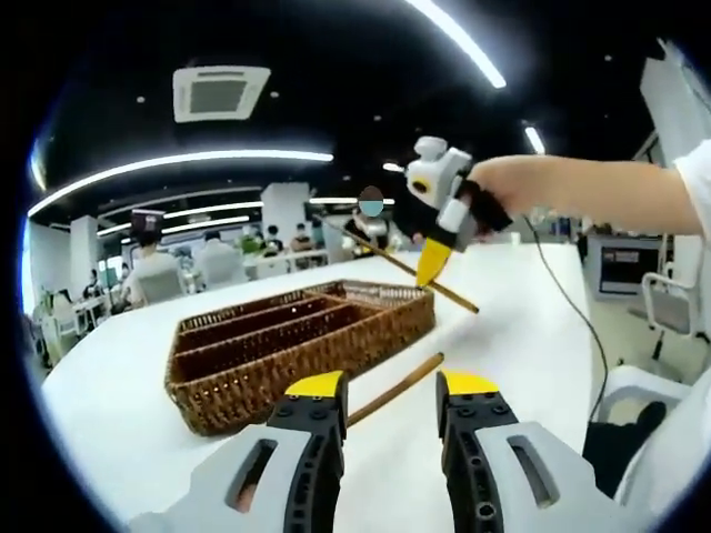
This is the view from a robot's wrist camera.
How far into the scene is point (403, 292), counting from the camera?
Roughly 1.2 feet
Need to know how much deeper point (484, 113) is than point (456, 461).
Roughly 8.0 feet
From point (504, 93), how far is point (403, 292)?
Roughly 10.4 feet
